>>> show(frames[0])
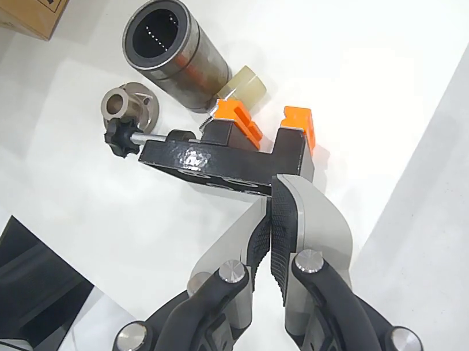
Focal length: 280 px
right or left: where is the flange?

Left.

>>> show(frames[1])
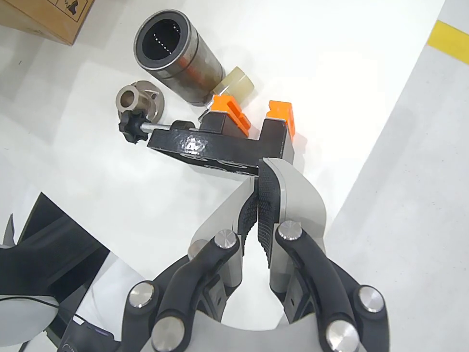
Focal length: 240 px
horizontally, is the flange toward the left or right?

Left.

